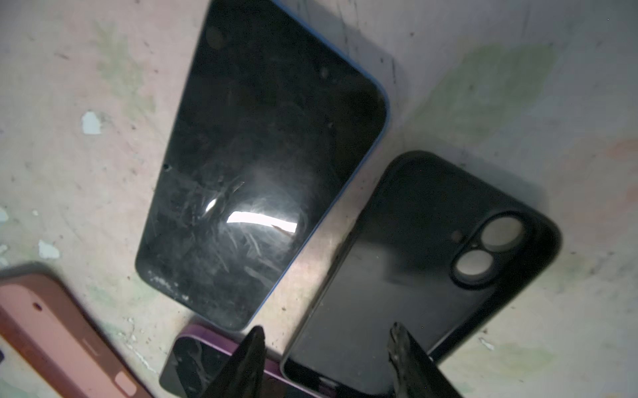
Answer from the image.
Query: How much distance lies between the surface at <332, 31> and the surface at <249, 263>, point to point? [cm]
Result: 10.1 cm
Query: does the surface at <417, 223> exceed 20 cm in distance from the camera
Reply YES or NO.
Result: NO
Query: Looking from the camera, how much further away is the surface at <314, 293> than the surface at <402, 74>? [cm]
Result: 4.5 cm
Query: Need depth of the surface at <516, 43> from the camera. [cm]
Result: 7.7 cm
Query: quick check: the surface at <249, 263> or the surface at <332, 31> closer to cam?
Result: The surface at <332, 31>
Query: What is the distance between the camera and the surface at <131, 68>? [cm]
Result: 9.4 cm
